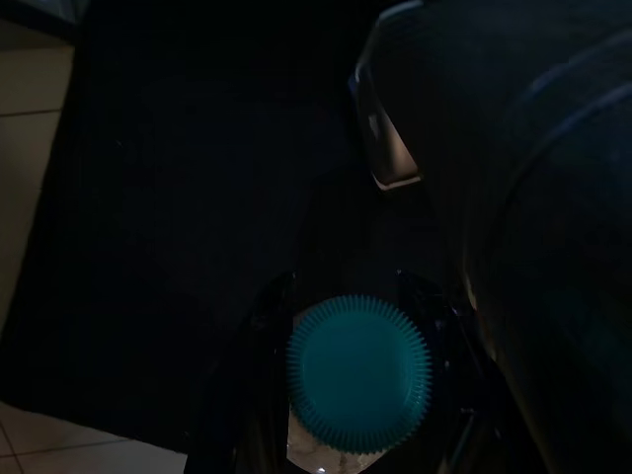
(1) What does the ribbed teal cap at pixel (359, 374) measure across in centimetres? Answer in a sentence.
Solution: The ribbed teal cap at pixel (359, 374) is roughly 2.8 centimetres across.
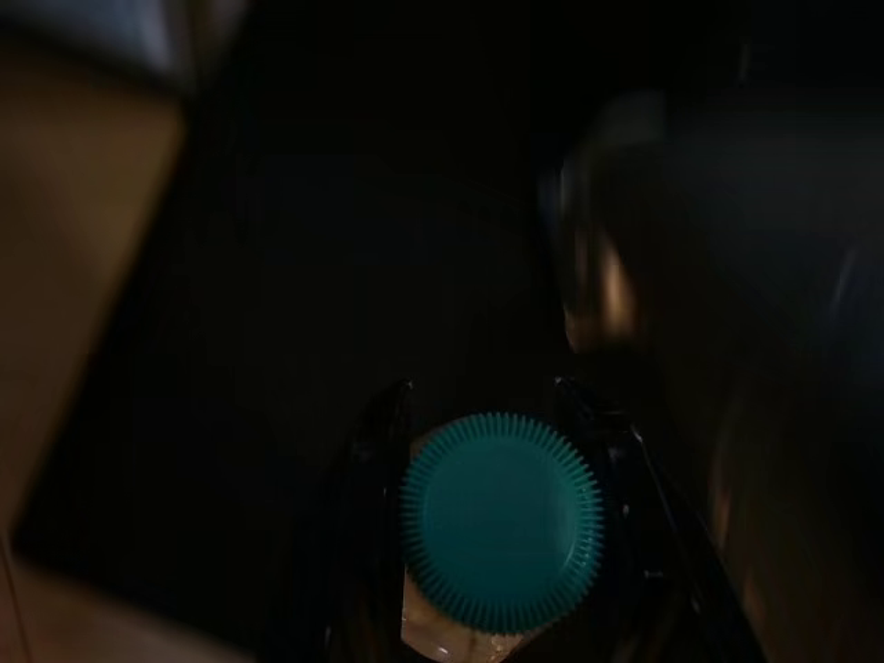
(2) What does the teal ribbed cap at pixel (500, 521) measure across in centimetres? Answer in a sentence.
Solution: The teal ribbed cap at pixel (500, 521) is roughly 2.7 centimetres across.
